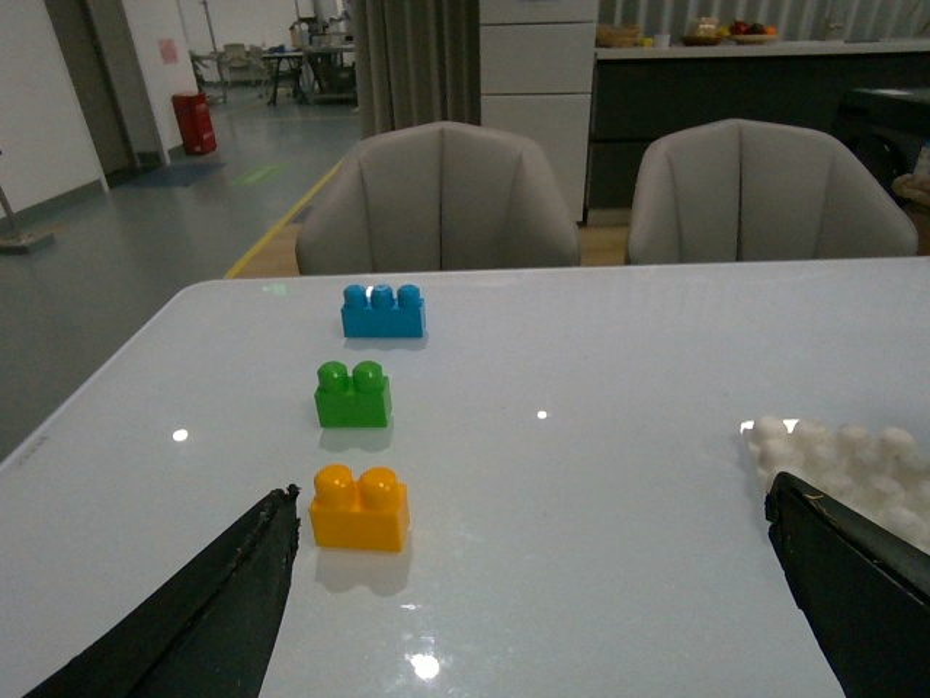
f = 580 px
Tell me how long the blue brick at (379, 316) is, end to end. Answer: It measures roughly 9.9 cm.
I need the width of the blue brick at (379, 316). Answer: Around 6.2 cm across.
